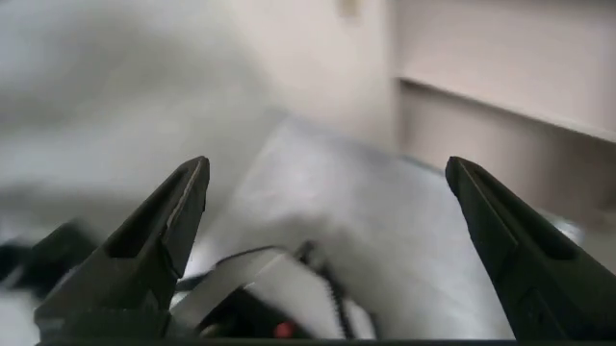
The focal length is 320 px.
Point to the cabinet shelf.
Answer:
(500, 86)

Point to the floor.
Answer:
(385, 192)

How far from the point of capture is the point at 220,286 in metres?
0.705
